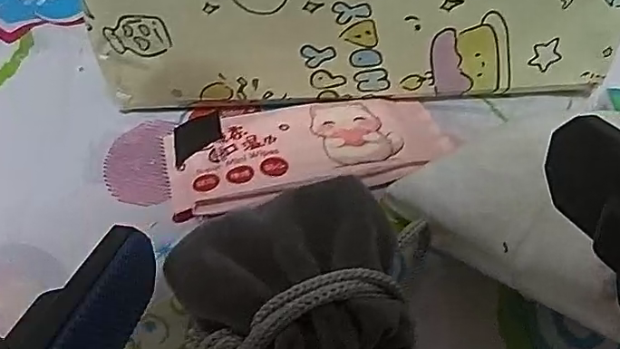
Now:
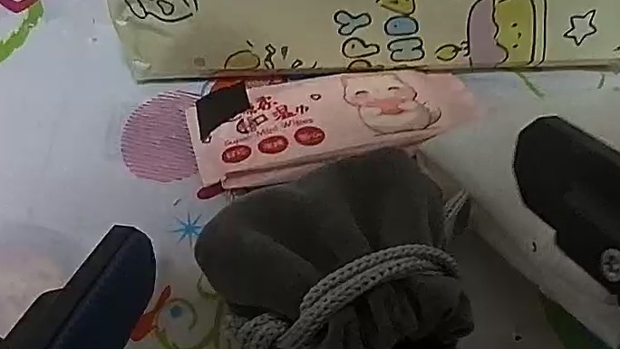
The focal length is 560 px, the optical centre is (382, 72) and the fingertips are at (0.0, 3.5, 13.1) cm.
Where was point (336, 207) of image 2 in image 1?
[291, 233]
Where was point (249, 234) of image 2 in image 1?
[211, 256]
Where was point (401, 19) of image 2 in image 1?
[364, 52]
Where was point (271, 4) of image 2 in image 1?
[240, 39]
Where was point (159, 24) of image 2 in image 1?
[137, 59]
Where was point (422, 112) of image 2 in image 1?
[384, 144]
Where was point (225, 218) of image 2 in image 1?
[191, 240]
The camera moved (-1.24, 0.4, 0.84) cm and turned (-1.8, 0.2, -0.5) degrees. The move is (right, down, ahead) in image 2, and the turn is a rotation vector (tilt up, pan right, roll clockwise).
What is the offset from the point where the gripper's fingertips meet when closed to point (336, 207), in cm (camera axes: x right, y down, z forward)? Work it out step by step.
Match in image 1: (291, 233)
Lens distortion: small
With the camera's turn undone = (291, 233) rotated by (1.8, -0.2, 0.5) degrees = (288, 213)
Disparity in x = 288 - 336 = -48 px
Pixels from centre = 288 - 382 = -94 px
Depth = (focal length × move right - pixels from centre × move ahead) / disparity = (560 × (-1.24) - (-94) × 0.84) / (-48) = (-694.4 - (-78.96)) / (-48) = -615.44 / (-48) = 12.8 cm
Right of the camera = (x - centre x) × depth / focal length = (336 - 382) × 12.8 / 560 = -1.1 cm
Down from the camera = (y - centre y) × depth / focal length = (207 - 72) × 12.8 / 560 = 3.1 cm
Offset = (right, down, depth) - fingertips = (-1.1, 3.1, 12.8) - (0.0, 3.5, 13.1) = (-1.1, -0.4, -0.3) cm
If I closed now, would that point be between the fingertips? yes
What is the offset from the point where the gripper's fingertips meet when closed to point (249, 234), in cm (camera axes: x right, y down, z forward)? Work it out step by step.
Match in image 1: (211, 256)
Lens distortion: too large to triangulate
Depth ≈ 11.4 cm
Right of the camera ≈ -2.9 cm
Down from the camera ≈ 3.5 cm
Offset = (right, down, depth) - fingertips = (-2.9, 3.5, 11.4) - (0.0, 3.5, 13.1) = (-2.9, 0.0, -1.7) cm
If I closed now, would that point be between the fingertips? maybe
